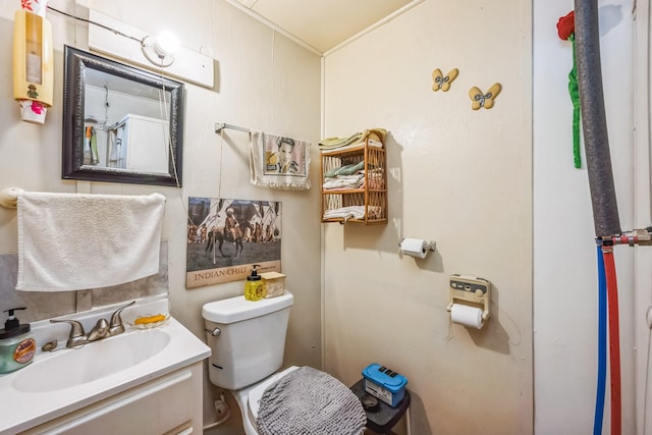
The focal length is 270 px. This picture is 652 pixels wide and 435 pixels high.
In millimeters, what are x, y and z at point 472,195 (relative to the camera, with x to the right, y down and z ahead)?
(629, -96, 1147)

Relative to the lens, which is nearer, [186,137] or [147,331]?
[147,331]

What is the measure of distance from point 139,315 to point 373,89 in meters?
1.56

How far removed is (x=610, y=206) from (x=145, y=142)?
1506mm

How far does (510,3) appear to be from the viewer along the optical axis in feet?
3.41

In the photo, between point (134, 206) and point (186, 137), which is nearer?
point (134, 206)

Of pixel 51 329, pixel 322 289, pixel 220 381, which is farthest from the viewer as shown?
pixel 322 289

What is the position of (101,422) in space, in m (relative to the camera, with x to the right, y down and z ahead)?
(-0.57, 0.52, 0.68)

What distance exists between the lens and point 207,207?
49.6 inches

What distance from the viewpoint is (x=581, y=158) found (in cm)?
90

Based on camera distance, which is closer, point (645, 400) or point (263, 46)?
point (645, 400)

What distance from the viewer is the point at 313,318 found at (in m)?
1.72

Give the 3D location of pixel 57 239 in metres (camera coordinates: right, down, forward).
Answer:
(-0.87, 0.07, 0.86)

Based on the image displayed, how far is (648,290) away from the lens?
0.72m

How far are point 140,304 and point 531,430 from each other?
5.22ft

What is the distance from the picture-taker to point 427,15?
4.17 ft

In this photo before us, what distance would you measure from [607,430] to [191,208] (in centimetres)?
173

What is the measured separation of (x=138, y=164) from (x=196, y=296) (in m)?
0.62

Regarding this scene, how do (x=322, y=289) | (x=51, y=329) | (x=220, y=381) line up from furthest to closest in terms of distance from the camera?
(x=322, y=289) > (x=220, y=381) > (x=51, y=329)

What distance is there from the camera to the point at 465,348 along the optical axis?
116cm

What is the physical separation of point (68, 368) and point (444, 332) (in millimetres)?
1420

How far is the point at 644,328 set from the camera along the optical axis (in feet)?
2.43

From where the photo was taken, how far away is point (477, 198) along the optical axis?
113 centimetres
